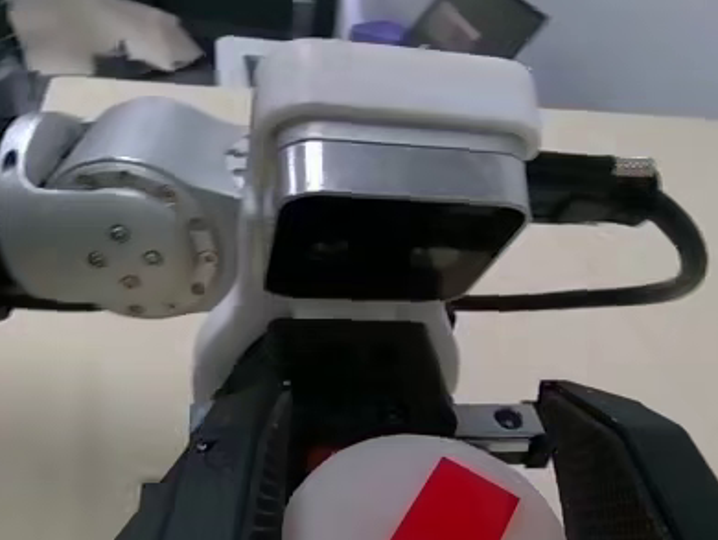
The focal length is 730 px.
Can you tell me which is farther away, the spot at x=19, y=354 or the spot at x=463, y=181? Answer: the spot at x=19, y=354
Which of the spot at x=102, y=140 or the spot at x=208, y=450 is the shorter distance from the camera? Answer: the spot at x=208, y=450
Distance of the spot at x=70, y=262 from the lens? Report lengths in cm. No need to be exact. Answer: 21 centimetres
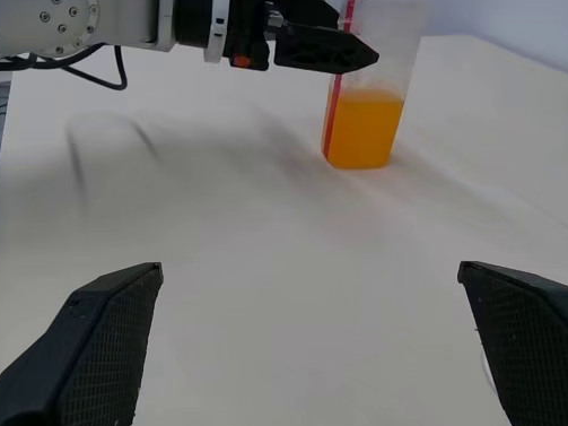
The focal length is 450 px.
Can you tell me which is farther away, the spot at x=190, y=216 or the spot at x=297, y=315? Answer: the spot at x=190, y=216
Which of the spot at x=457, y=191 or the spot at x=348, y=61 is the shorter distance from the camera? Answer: the spot at x=348, y=61
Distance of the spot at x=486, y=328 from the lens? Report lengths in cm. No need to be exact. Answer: 9 centimetres
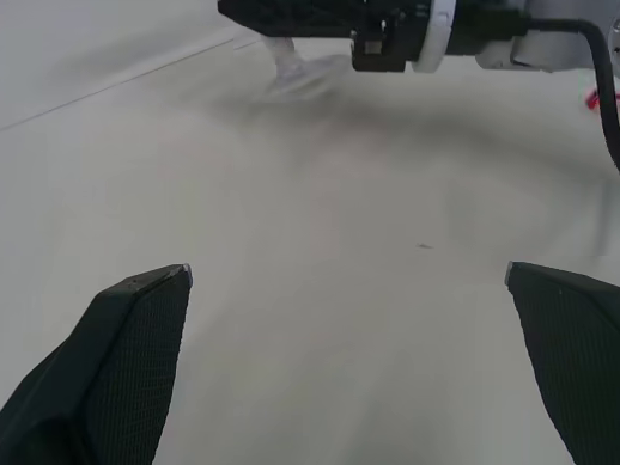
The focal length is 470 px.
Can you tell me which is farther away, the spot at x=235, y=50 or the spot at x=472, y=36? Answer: the spot at x=235, y=50
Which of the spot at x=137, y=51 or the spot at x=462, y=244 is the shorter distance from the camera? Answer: the spot at x=462, y=244
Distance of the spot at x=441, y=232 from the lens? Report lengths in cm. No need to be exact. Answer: 24 centimetres
